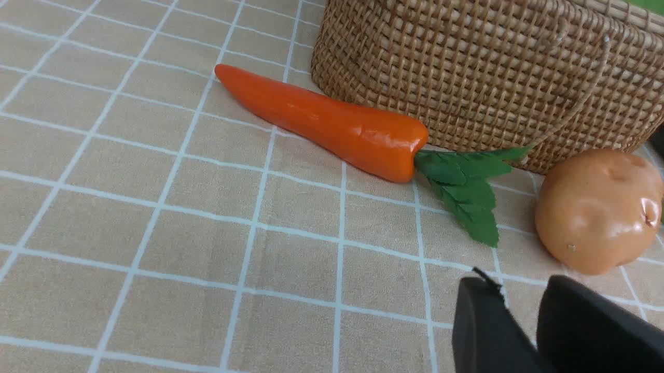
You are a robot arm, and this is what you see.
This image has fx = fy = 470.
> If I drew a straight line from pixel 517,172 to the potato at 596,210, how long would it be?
~108 millimetres.
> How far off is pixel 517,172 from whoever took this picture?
~375 millimetres.
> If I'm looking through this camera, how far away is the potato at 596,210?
~271 millimetres.
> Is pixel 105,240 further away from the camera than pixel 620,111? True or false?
False.
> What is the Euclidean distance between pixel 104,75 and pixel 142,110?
~39 millimetres.
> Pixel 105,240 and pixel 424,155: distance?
~195 millimetres.
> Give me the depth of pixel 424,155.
~310 millimetres.
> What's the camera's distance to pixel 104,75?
~301 millimetres.
